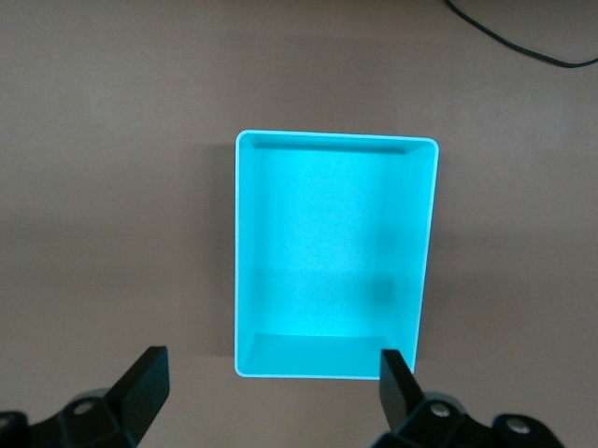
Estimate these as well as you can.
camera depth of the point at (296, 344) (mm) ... 504
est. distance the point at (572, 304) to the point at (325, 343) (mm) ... 368
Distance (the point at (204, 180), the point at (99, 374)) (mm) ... 335
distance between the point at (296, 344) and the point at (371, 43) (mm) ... 412
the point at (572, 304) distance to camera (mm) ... 526
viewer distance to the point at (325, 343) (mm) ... 509
